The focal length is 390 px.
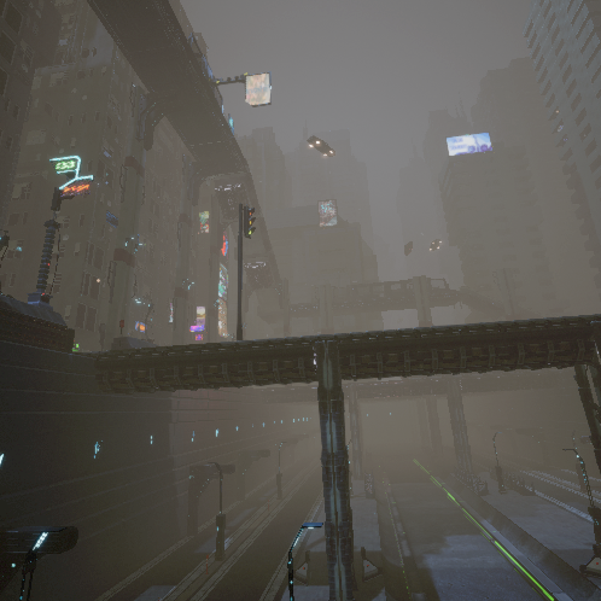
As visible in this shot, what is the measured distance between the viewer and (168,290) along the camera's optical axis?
54.0 metres

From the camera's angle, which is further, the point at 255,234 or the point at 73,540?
the point at 255,234

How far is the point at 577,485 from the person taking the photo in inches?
1570

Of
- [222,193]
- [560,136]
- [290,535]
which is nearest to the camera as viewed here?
[290,535]

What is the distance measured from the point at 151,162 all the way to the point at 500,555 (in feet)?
189

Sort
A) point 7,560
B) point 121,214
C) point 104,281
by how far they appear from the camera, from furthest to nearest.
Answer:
1. point 104,281
2. point 121,214
3. point 7,560

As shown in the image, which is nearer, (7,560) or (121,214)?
(7,560)

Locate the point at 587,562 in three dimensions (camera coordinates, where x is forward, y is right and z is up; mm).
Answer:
(19889, 14765, -13463)

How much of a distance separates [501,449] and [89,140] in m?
82.5

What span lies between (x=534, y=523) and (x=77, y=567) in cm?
2963

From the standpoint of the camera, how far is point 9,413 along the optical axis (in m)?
16.3

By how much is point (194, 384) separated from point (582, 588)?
22139 millimetres

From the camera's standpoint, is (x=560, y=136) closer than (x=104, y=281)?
No

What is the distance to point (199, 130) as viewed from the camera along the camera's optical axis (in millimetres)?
41688

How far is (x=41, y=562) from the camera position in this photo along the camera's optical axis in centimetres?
1747

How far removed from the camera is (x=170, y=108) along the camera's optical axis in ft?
123

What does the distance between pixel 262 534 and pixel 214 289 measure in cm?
3076

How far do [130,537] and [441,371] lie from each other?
68.3ft

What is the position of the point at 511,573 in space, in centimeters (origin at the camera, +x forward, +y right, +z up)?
(2297, 1245, -1608)

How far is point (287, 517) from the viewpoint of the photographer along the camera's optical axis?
3428 centimetres

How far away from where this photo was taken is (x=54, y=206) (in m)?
21.5

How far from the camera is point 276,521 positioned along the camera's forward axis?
32.9 m

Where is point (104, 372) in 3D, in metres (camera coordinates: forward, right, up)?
(21.33, -10.57, -3.84)
